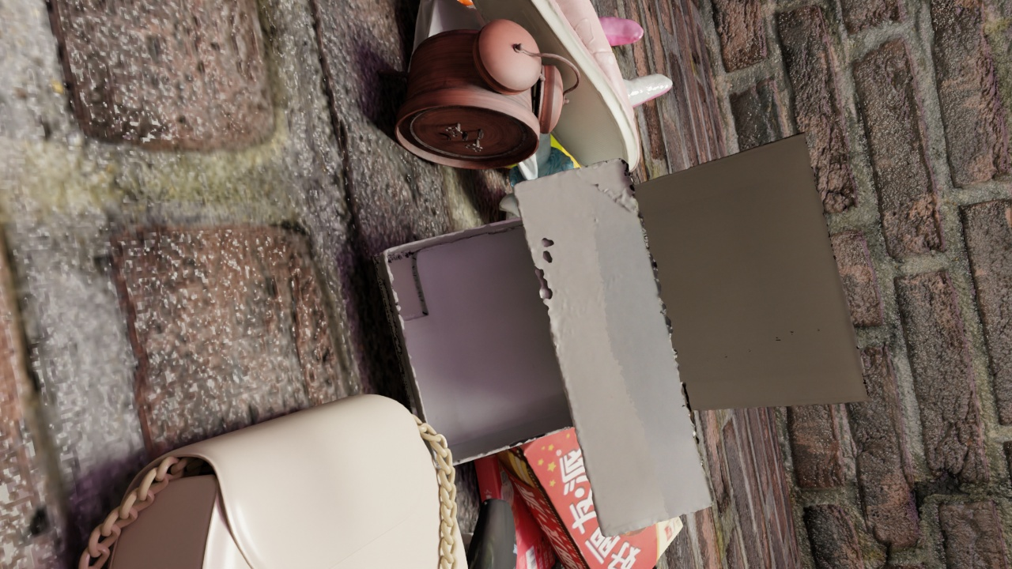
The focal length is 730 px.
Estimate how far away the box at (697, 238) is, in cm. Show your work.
Endpoints: (406, 379), (871, 257)
Physical span ≈ 32.8 cm
Span in pixels = sqrt((871 - 406)^2 + (379 - 257)^2) = 481 px
Depth = focal length * physical span / span in pixels = 730 * 32.8 / 481 = 49.8 cm
